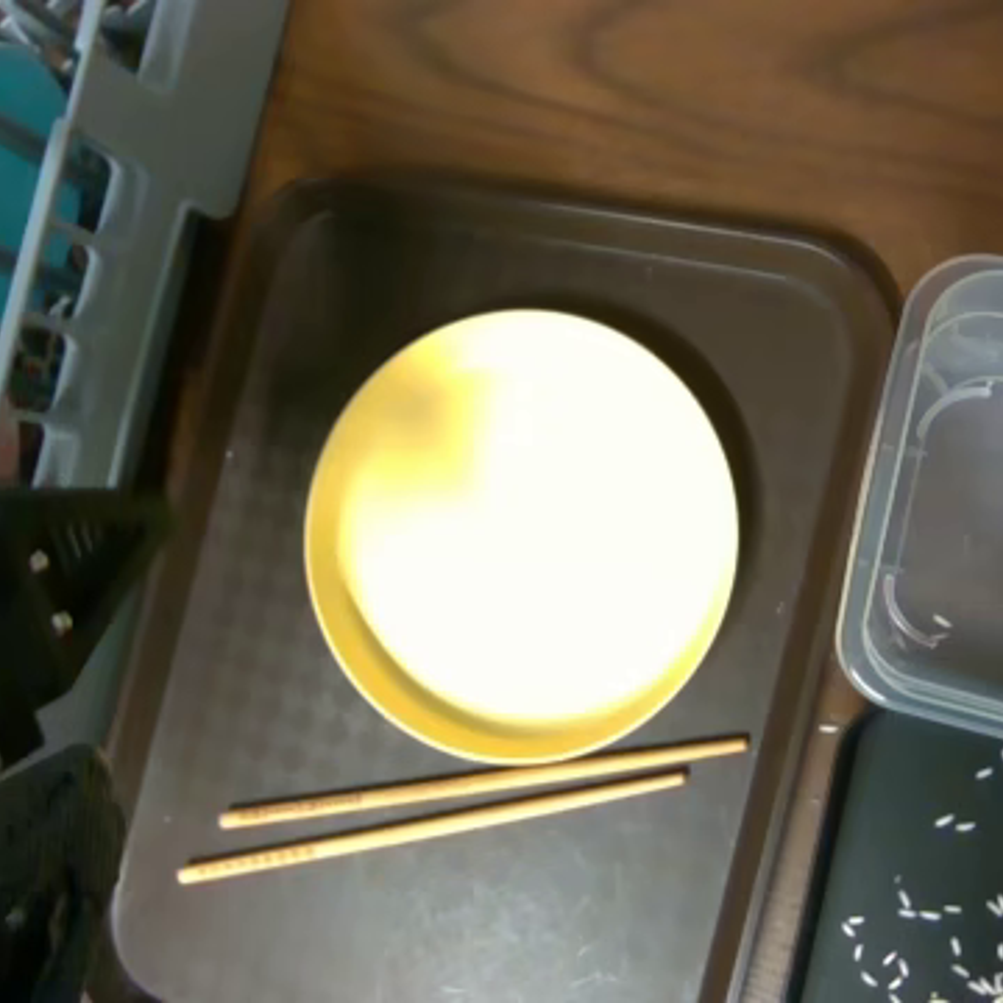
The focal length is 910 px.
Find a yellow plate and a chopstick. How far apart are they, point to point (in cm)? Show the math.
Yellow plate: pixel (522, 525), depth: about 39.2 cm
Chopstick: pixel (541, 806), depth: about 37.9 cm
Difference across the image: about 11.8 cm
Depth difference = 39.2 - 37.9 = 1.3 cm
Distance = sqrt(difference across the image^2 + depth difference^2) = sqrt(11.8^2 + 1.3^2) = 11.9 cm
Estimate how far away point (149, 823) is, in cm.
42.8
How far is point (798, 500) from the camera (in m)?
0.363
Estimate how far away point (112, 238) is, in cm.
38.9
